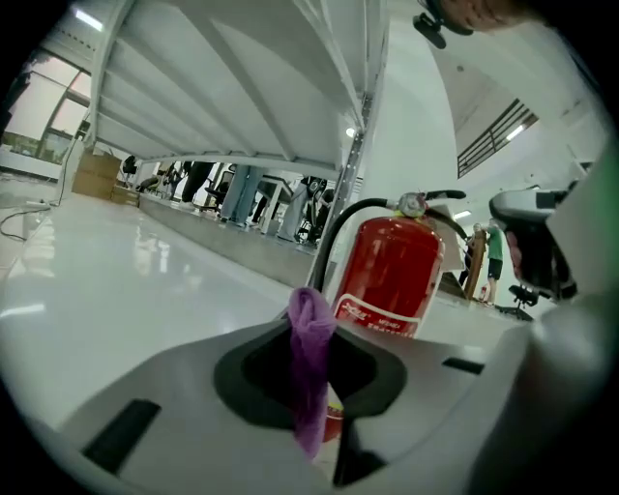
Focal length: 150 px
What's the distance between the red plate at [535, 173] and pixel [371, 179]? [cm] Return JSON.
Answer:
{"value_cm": null}
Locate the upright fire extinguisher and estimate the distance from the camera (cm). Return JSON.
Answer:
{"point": [392, 275], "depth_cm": 14.0}
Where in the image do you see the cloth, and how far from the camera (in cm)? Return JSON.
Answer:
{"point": [311, 363], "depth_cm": 8.3}
